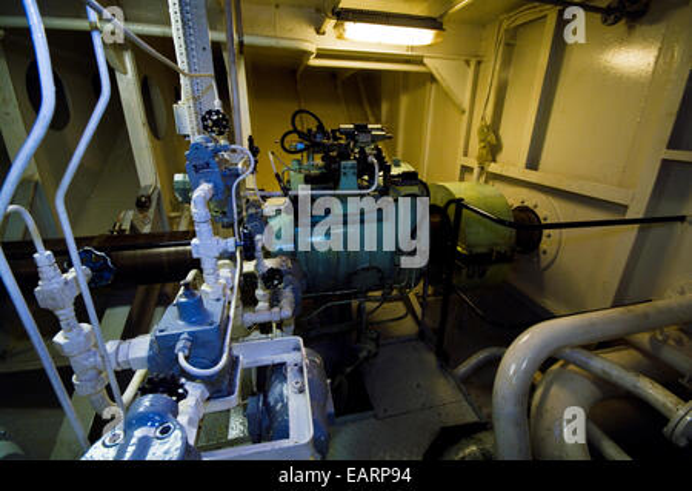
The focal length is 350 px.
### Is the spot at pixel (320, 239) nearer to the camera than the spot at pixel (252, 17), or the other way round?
the spot at pixel (320, 239)

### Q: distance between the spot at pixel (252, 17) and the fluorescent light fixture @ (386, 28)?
about 1.07 m

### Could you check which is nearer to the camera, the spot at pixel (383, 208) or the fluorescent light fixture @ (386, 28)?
the spot at pixel (383, 208)

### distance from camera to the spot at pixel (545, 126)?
about 2.90 m

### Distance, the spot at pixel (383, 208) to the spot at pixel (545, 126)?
about 1.77 m

